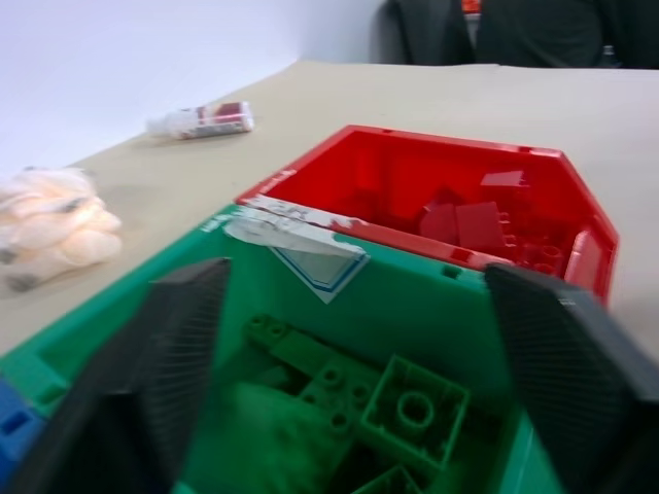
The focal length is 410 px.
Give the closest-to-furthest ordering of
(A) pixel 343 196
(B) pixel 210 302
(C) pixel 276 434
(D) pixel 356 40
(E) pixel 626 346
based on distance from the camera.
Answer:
1. (E) pixel 626 346
2. (B) pixel 210 302
3. (C) pixel 276 434
4. (A) pixel 343 196
5. (D) pixel 356 40

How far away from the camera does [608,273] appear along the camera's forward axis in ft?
0.688

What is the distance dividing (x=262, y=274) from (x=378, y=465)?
109 millimetres

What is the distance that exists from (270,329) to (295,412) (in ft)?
0.174

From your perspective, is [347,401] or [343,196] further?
[343,196]

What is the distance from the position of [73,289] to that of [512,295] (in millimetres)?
310

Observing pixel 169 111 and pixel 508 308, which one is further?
pixel 169 111

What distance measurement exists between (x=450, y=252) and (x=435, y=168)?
4.58 inches

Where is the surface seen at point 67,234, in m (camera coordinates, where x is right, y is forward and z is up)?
(-0.198, 0.304, 0.011)

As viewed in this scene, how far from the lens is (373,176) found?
0.301 m

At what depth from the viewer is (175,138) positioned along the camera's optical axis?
546 mm

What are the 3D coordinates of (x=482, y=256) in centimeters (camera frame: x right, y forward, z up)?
(6.3, 16.6, -0.4)

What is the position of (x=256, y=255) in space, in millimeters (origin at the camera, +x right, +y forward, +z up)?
(-38, 214, -4)

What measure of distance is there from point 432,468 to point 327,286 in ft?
0.296

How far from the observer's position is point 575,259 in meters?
0.196

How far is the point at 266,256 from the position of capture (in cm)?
21.2

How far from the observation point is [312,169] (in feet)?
0.861

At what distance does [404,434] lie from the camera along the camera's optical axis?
15.7cm

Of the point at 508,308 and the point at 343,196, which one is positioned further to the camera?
the point at 343,196

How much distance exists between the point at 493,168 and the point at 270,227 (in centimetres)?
14.5

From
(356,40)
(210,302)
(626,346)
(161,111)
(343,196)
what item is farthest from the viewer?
(356,40)

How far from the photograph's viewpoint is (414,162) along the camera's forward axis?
0.278 m

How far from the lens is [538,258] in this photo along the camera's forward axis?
211mm
